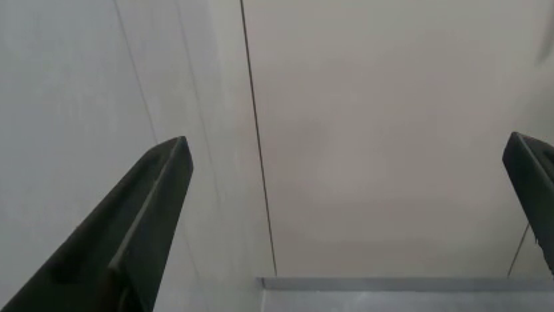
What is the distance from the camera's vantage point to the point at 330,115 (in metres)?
0.525

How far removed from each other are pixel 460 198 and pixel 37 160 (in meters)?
0.551

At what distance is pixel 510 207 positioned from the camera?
0.608 m

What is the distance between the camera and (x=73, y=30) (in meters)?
0.206

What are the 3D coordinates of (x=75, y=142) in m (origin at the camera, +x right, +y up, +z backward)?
(-0.092, 0.006, -0.209)

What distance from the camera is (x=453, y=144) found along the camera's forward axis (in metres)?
0.543

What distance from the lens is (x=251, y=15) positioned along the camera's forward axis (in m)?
0.454

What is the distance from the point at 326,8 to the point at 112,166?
0.291 metres

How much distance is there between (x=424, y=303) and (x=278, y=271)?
0.295 metres

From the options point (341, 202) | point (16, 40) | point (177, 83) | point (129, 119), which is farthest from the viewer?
point (341, 202)

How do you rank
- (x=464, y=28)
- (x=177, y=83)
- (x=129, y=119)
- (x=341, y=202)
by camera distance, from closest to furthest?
(x=129, y=119), (x=177, y=83), (x=464, y=28), (x=341, y=202)

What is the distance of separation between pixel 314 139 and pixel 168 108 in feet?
0.854

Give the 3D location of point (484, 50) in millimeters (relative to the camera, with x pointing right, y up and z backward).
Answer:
(230, 117, -462)

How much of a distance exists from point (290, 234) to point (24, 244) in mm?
507

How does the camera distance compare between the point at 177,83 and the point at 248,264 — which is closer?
the point at 177,83

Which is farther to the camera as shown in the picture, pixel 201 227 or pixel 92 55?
pixel 201 227

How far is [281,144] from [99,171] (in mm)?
343

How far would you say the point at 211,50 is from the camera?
446mm

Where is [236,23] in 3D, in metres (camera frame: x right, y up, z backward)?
(-0.041, 0.138, -0.461)

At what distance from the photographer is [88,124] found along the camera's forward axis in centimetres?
21.9

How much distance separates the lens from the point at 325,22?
45.5cm

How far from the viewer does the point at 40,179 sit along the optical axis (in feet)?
0.614

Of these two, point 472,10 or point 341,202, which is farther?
point 341,202
